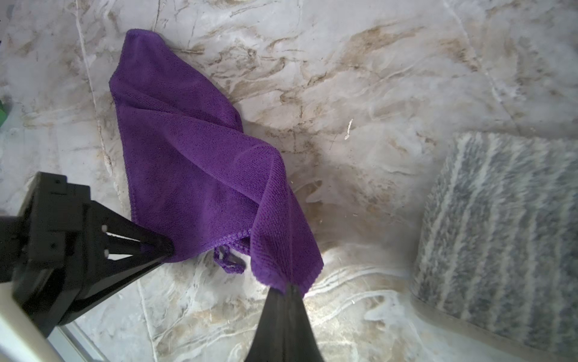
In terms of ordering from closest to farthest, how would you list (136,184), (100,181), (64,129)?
1. (136,184)
2. (100,181)
3. (64,129)

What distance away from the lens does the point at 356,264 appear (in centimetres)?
16.0

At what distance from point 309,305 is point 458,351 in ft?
0.340

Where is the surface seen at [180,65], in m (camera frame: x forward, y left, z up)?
(0.226, 0.117, 0.119)

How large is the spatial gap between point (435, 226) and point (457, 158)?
0.043 metres

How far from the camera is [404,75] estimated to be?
0.164 metres

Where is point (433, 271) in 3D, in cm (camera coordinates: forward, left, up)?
(13.2, -9.8, -5.6)

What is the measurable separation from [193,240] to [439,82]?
0.248 meters

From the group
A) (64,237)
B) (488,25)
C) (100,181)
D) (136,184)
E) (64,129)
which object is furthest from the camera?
(64,129)

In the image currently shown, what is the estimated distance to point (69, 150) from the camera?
0.275 m

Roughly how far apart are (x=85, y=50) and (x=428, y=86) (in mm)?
430

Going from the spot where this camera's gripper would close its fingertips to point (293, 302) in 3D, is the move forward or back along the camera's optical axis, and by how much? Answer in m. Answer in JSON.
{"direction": "back", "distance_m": 0.018}

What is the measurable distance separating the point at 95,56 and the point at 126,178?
179 millimetres

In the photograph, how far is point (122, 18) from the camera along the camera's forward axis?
27.1 cm

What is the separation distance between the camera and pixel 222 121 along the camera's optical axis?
0.656 ft

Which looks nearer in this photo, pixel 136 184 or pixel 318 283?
pixel 318 283

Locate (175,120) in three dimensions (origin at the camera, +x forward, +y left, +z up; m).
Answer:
(0.204, 0.110, 0.055)

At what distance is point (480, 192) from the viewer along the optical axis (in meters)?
0.126

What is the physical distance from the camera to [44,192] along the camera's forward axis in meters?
0.124

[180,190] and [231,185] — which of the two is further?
[180,190]

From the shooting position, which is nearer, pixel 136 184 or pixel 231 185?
pixel 231 185

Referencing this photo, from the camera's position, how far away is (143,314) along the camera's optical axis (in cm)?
21.3

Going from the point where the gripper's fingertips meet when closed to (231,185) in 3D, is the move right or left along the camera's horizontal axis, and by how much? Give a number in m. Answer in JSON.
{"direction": "left", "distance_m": 0.047}

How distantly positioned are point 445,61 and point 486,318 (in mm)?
166

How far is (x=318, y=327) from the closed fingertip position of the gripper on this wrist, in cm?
9.5

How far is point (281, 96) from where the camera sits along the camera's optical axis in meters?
0.193

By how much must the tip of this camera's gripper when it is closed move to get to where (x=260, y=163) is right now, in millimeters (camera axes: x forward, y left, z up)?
(68, 20, 63)
